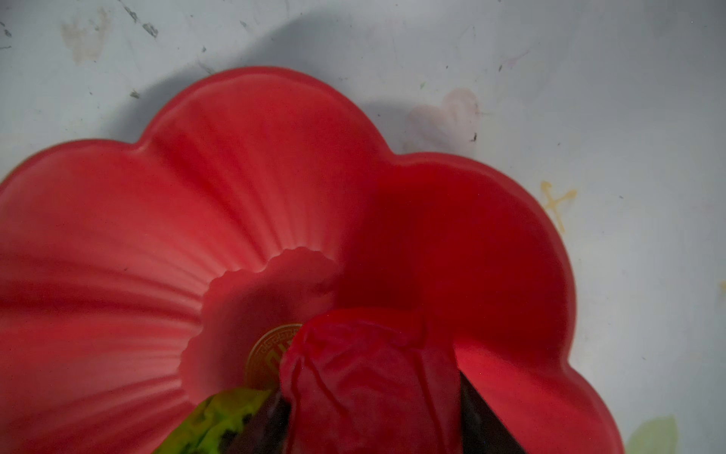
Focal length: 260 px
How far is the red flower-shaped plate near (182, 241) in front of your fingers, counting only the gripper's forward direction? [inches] Roughly 1.9 inches.
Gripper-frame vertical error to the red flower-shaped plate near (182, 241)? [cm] Move the gripper 3.0 centimetres up.
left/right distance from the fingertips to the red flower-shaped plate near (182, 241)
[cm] 8.8 centimetres to the left, approximately.
